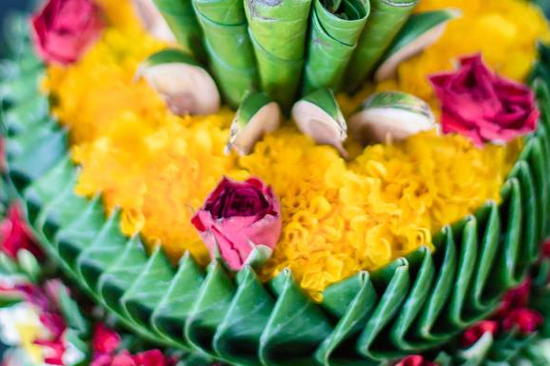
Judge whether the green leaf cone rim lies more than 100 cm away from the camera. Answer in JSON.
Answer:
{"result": false}
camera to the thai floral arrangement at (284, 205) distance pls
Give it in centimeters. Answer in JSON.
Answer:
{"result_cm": 51.8}
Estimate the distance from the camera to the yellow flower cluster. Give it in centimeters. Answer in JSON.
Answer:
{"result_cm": 52.6}
